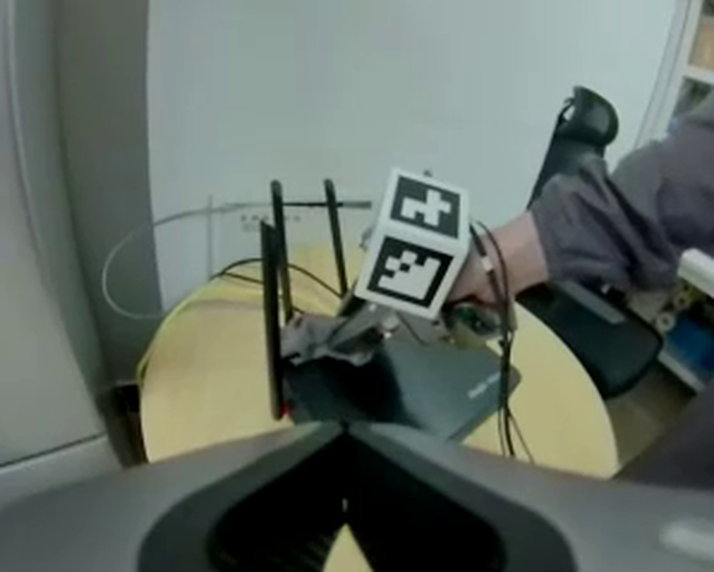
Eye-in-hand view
Please tell me the depth of the surface at (x=53, y=348) as seen from the camera.
a. 24.6 centimetres
b. 38.8 centimetres
c. 61.1 centimetres
d. 96.2 centimetres
Answer:
a.
Please tell me the depth of the surface at (x=652, y=398) as seen from the camera.
a. 133.6 centimetres
b. 73.5 centimetres
c. 22.3 centimetres
d. 40.5 centimetres
Answer:
a.
Please tell me the depth of the surface at (x=305, y=41) as seen from the camera.
a. 45.7 centimetres
b. 26.0 centimetres
c. 140.3 centimetres
d. 80.0 centimetres
Answer:
a.
